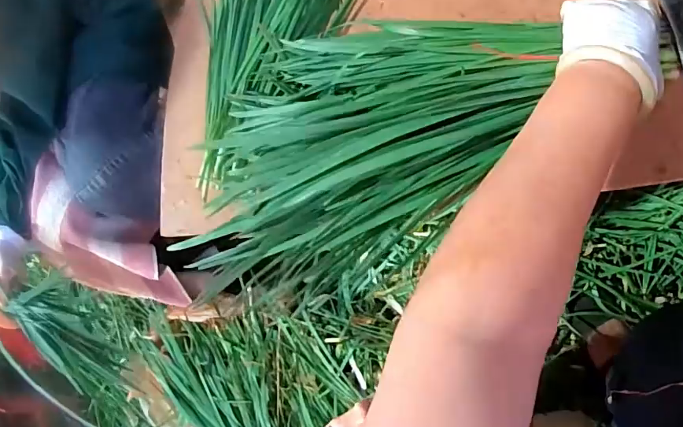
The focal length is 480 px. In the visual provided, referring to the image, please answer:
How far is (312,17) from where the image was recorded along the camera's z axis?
0.51 meters

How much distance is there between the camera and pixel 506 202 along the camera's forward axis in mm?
245

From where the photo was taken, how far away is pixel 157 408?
882 mm

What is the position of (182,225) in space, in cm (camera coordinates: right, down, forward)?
(-18.3, 1.6, 52.8)

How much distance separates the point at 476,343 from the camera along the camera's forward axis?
209 mm

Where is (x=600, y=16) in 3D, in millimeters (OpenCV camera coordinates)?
(192, -153, 309)

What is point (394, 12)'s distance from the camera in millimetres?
486

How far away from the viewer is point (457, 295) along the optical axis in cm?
22.1

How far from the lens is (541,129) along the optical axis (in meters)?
0.26

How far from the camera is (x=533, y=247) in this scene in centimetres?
22.7

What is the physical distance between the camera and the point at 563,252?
242mm

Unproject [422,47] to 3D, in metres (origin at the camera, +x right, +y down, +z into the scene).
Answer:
(0.062, -0.134, 0.373)
